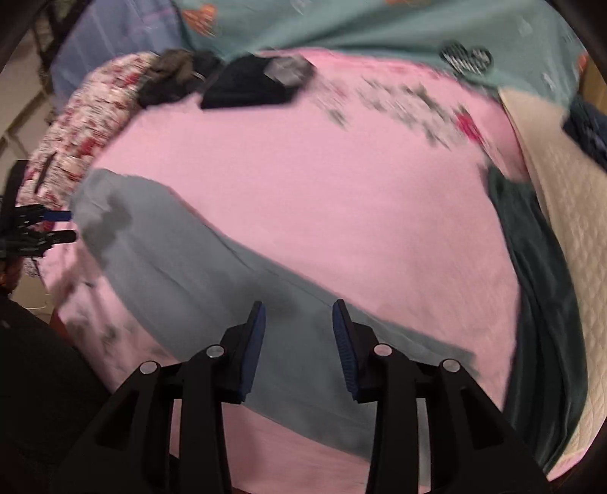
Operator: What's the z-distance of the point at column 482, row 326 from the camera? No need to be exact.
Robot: 16 centimeters
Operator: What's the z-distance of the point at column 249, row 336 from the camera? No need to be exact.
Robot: 9 centimeters
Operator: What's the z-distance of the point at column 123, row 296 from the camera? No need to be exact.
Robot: 22 centimeters
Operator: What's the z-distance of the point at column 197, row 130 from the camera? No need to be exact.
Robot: 38 centimeters
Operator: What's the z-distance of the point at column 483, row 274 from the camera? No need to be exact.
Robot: 18 centimeters
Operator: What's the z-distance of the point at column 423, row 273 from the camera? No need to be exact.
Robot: 20 centimeters
